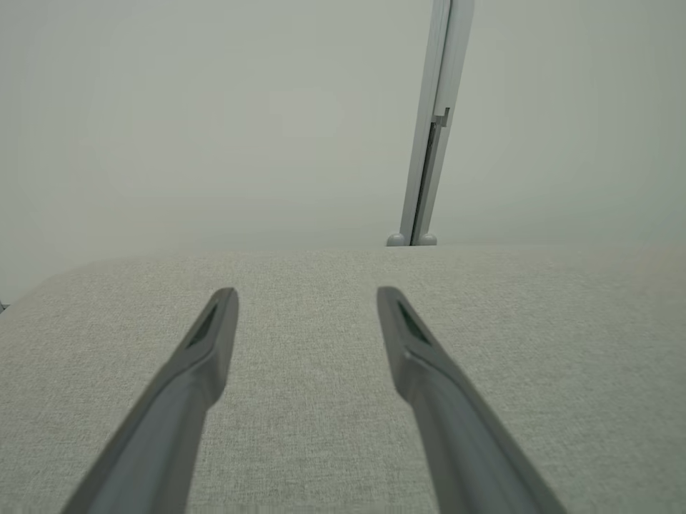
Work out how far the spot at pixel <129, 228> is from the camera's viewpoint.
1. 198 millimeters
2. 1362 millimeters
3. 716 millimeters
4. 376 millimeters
3
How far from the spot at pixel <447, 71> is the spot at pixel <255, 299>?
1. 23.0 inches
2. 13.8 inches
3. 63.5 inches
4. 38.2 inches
1
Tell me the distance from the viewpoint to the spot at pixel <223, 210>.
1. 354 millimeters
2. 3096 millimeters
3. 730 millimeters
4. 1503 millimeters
3
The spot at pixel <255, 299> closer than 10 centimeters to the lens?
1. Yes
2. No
2
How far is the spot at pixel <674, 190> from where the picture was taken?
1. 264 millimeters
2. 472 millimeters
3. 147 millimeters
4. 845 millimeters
4
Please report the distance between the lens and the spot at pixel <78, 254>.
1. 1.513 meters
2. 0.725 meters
2
